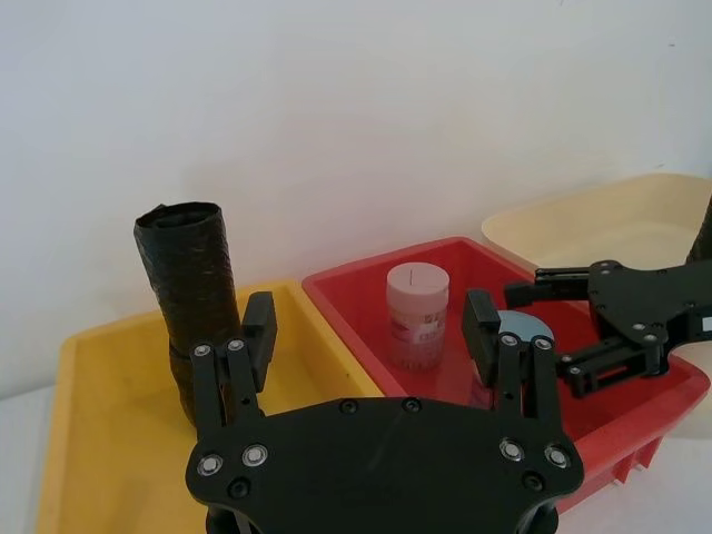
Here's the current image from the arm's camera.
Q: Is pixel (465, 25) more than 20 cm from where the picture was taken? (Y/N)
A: Y
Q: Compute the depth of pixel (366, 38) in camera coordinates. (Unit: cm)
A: The camera is 38.0 cm from pixel (366, 38).
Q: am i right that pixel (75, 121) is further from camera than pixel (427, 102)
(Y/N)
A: N
